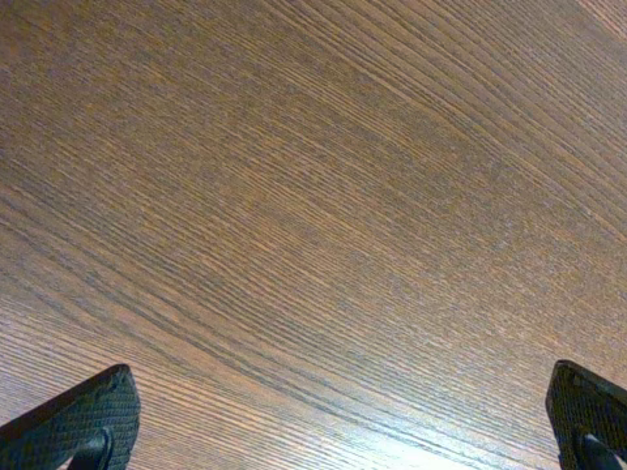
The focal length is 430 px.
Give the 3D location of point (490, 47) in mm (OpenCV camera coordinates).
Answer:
(97, -103, 225)

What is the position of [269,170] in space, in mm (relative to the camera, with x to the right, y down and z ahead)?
(-21, -31, 208)

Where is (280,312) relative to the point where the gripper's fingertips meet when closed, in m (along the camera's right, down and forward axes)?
(-0.022, 0.005, 0.118)

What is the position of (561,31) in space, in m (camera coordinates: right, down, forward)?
(0.143, -0.117, 0.232)

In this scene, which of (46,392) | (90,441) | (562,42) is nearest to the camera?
(90,441)

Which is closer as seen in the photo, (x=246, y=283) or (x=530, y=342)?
(x=246, y=283)

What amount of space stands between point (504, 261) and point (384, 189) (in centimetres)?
8.3

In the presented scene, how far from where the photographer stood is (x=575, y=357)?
247 mm

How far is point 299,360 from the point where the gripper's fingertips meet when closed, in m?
0.125

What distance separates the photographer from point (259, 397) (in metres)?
0.214

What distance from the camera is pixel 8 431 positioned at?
69mm

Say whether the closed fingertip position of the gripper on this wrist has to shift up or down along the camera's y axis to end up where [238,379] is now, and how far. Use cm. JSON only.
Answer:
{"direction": "down", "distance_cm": 3.7}

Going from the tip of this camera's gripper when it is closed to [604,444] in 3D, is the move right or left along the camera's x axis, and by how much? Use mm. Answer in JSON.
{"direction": "right", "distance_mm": 46}

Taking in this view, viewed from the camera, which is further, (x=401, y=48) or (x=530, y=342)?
(x=530, y=342)

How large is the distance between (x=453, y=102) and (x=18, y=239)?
8.55 inches

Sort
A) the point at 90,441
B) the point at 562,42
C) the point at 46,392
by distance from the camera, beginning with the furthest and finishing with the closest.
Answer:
the point at 562,42 > the point at 46,392 > the point at 90,441

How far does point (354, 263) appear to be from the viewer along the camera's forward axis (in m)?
0.218

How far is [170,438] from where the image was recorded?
0.679 feet

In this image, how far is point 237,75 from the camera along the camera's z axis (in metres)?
0.202

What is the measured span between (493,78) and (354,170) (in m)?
0.095

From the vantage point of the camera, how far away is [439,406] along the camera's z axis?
23.2 centimetres

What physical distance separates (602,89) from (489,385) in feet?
0.620

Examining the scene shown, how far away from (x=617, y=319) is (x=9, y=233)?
13.02 inches

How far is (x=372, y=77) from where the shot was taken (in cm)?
21.4

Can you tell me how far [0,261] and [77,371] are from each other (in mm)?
58

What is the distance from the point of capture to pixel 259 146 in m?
0.206

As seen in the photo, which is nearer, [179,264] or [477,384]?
[179,264]
